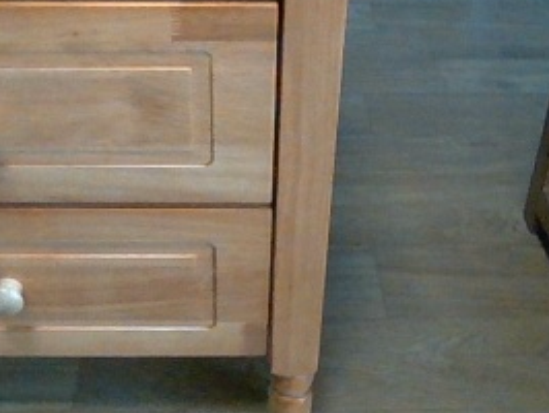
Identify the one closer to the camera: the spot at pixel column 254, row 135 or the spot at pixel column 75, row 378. The spot at pixel column 254, row 135.
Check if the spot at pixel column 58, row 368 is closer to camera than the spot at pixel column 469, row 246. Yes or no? Yes.
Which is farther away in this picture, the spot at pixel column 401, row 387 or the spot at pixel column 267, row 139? The spot at pixel column 401, row 387.
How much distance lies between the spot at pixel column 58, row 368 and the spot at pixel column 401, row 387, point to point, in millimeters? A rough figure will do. 308 millimeters.
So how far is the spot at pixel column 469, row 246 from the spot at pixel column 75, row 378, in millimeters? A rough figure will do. 437 millimeters.
